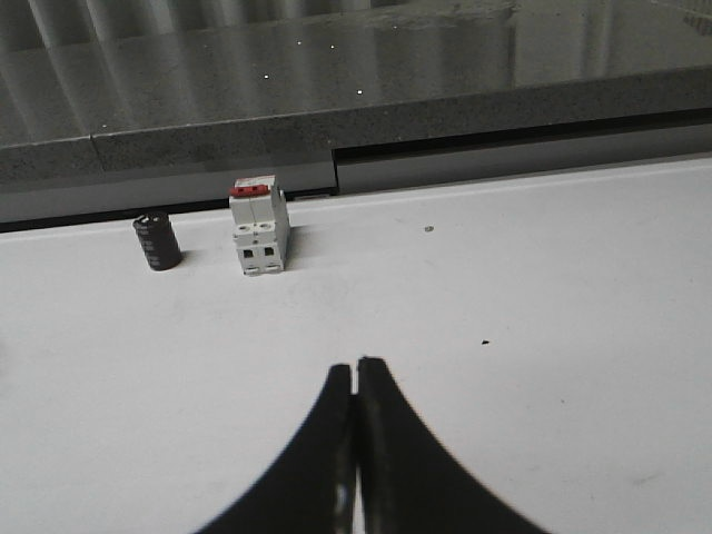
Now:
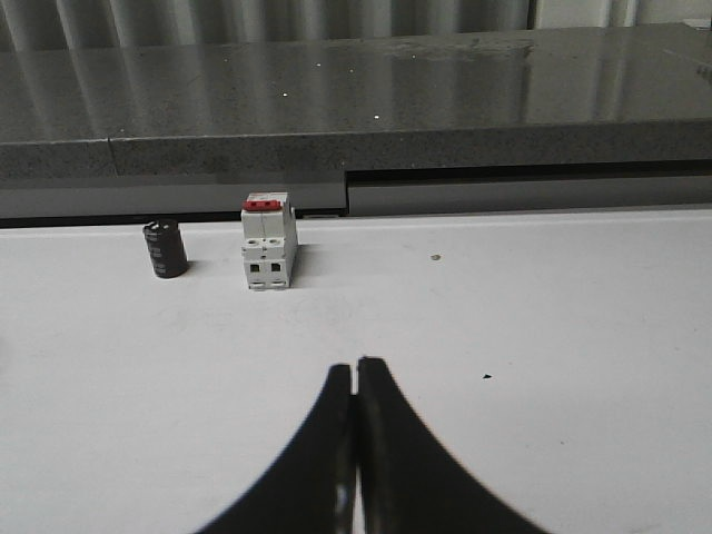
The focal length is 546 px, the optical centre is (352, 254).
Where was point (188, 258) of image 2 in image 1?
[181, 249]
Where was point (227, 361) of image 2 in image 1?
[227, 347]
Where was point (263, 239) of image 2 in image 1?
[253, 224]
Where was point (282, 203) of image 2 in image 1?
[269, 186]
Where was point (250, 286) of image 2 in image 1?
[245, 272]
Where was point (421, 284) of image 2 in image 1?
[415, 257]
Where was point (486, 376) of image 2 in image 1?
[484, 342]
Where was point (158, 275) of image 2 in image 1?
[152, 268]
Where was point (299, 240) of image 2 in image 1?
[291, 223]
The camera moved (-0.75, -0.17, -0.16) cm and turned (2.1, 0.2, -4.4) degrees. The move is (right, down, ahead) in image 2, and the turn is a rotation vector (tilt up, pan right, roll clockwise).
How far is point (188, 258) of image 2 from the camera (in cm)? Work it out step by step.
Match in image 1: (181, 249)
Lens distortion: small
Corrected for the turn = (181, 249) rotated by (-2.1, -0.2, 4.4) degrees = (179, 256)
Parallax in x = 179 - 188 = -9 px, too small to triangulate
Depth: about 52.7 cm
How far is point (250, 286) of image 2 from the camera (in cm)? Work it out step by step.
Match in image 1: (245, 272)
Lens distortion: small
Corrected for the turn = (245, 272) rotated by (-2.1, -0.2, 4.4) degrees = (241, 284)
Parallax in x = 241 - 250 = -9 px, too small to triangulate
Depth: about 46.9 cm
